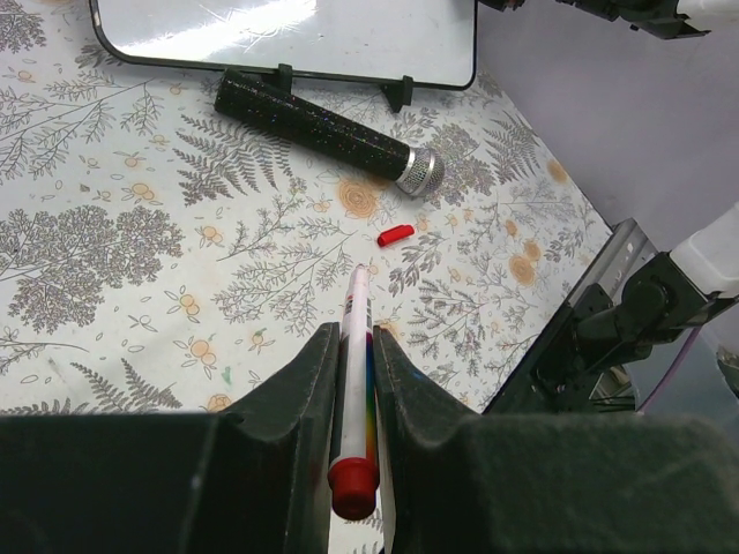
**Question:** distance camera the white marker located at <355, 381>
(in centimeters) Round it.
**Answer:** 11 cm

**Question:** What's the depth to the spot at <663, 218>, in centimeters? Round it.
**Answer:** 68 cm

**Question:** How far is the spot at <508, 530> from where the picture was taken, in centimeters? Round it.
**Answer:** 3 cm

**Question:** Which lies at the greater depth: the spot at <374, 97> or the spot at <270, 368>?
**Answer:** The spot at <374, 97>

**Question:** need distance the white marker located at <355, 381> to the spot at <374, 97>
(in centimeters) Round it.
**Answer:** 47 cm

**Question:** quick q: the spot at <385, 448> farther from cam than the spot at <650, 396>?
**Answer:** No

